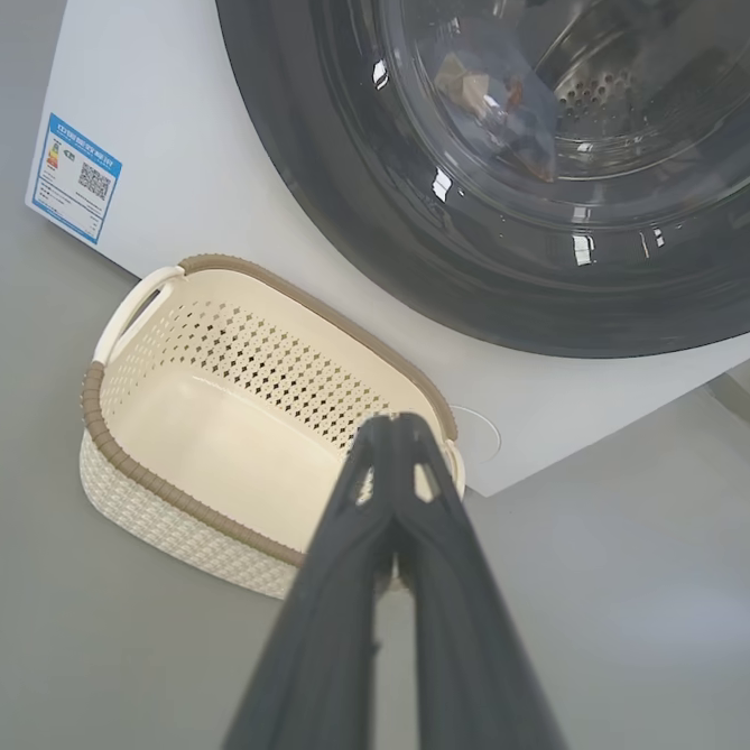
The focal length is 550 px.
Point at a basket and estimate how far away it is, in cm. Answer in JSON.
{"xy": [237, 378], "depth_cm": 55.7}
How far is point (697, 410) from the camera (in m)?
1.316
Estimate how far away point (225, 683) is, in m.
0.407
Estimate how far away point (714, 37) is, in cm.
33.9
